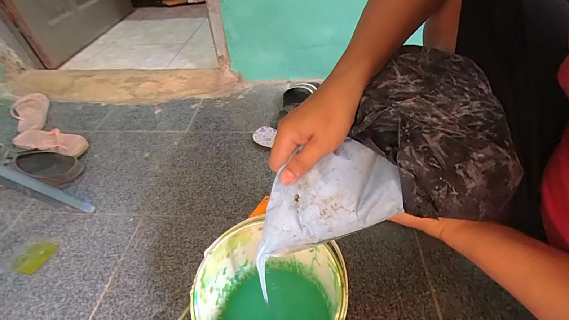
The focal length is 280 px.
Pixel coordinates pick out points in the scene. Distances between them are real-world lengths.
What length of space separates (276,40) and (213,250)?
76.4 cm

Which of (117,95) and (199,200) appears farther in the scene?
(117,95)

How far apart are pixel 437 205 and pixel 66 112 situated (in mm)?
1157

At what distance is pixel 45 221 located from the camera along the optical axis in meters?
0.659

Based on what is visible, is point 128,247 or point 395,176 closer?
point 395,176

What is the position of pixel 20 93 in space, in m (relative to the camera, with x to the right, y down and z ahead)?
(-0.997, -0.254, 1.069)

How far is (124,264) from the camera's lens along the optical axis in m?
0.573

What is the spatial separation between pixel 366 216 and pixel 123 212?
59.3 cm

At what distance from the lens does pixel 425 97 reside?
0.983 feet

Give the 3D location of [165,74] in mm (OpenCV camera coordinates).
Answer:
(-442, -317, 1041)

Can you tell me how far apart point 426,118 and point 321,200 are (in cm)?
14.5

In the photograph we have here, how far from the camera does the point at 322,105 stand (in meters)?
0.282

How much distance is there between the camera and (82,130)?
893 millimetres

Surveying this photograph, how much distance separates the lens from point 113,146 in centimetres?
83.2

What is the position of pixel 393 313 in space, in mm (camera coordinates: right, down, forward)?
(189, 265, 482)

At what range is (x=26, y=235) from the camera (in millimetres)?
636

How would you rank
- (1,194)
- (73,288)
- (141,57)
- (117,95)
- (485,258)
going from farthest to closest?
(141,57), (117,95), (1,194), (73,288), (485,258)

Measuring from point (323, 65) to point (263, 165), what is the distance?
0.476 m

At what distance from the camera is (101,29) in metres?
1.471

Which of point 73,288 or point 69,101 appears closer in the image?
point 73,288

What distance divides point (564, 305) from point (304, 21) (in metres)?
0.888

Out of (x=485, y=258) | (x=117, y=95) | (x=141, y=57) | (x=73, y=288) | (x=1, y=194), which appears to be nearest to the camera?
(x=485, y=258)

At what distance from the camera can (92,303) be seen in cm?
52.0
